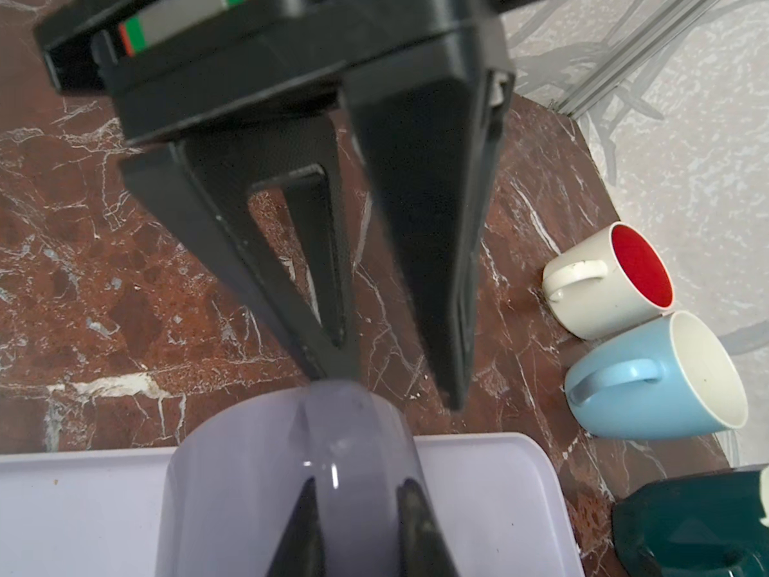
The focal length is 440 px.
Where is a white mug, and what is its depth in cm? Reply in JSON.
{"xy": [605, 280], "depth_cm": 37.8}
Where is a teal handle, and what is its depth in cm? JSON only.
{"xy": [631, 371], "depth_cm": 29.9}
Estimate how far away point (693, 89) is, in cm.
58.3
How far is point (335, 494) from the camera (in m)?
0.08
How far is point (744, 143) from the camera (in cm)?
52.7
